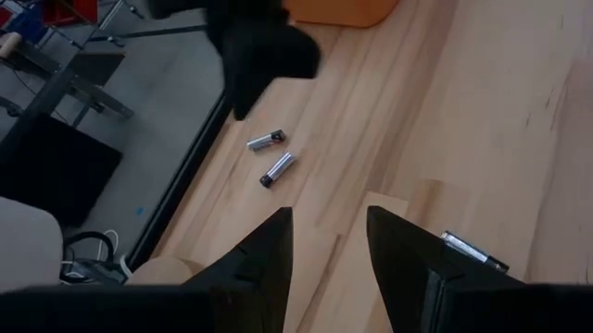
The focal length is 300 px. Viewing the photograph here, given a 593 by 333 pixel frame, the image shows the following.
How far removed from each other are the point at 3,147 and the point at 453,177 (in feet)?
7.514

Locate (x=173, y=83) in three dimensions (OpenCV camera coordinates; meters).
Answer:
(-0.969, -0.665, 2.317)

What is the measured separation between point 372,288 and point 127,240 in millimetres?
1858

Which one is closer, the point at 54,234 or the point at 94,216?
the point at 54,234

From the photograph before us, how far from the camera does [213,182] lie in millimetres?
405

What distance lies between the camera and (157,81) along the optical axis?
2.465 m

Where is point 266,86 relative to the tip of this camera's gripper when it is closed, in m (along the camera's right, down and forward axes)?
(-0.039, -0.092, 0.155)

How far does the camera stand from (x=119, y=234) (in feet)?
5.921

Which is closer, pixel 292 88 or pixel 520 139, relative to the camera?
pixel 520 139

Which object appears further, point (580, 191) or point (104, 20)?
point (104, 20)

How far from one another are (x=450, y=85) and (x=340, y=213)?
173mm

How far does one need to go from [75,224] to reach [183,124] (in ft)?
3.311

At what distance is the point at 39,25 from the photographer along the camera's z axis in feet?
11.166

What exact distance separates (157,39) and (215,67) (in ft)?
3.738

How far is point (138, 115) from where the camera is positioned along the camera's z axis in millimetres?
2358

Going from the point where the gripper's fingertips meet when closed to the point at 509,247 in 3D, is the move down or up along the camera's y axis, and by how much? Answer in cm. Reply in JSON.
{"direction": "down", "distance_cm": 4.0}

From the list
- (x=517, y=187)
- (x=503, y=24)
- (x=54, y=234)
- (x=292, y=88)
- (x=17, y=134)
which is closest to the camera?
(x=54, y=234)

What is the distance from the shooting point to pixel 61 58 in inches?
141.88

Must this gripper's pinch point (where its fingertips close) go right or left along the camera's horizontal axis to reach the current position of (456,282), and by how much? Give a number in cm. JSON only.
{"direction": "right", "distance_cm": 2.0}

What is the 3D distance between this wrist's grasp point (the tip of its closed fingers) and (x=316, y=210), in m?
0.207

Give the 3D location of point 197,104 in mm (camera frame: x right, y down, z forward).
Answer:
(-684, -443, 2031)

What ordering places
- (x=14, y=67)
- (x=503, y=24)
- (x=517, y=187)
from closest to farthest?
(x=517, y=187), (x=503, y=24), (x=14, y=67)

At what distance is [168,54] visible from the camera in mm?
2593

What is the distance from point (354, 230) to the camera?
28.6 cm

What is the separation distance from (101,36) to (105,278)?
4.048m

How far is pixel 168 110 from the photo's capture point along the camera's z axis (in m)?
2.177

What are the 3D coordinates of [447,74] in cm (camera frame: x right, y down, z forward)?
(15.7, -10.0, 31.3)
